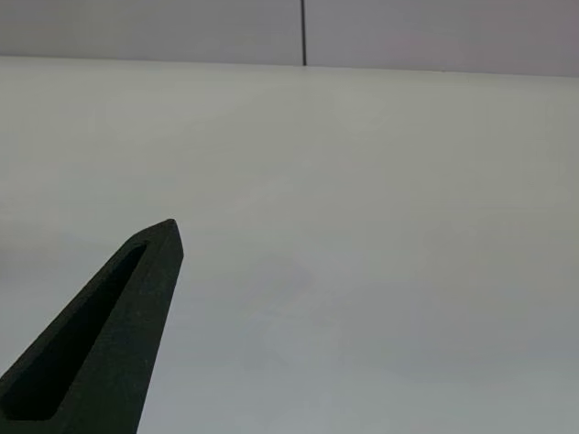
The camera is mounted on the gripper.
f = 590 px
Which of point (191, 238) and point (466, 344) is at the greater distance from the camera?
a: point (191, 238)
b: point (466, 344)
a: point (191, 238)
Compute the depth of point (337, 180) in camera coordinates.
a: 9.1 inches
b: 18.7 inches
b: 18.7 inches
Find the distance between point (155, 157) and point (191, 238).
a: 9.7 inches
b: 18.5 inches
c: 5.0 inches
c: 5.0 inches
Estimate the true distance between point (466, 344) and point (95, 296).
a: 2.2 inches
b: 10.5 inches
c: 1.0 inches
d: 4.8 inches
b: 10.5 inches
